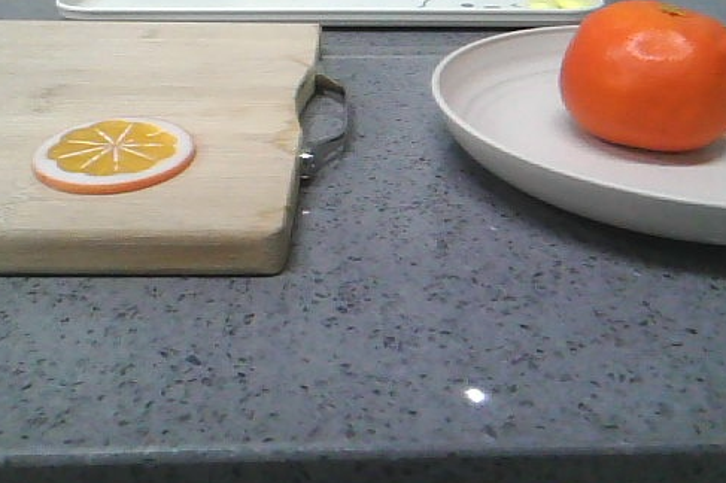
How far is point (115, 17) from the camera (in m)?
0.480
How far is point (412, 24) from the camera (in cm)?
48.3
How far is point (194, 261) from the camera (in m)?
0.229
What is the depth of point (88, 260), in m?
0.230
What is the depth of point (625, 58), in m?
0.283
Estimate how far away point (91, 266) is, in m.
0.229
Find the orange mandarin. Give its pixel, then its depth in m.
(640, 73), 0.280 m
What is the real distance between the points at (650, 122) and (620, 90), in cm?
1.7
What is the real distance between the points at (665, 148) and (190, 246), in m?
0.185
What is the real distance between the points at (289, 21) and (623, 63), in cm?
25.4
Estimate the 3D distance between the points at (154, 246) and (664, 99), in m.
0.193
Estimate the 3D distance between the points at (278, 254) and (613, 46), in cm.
15.6
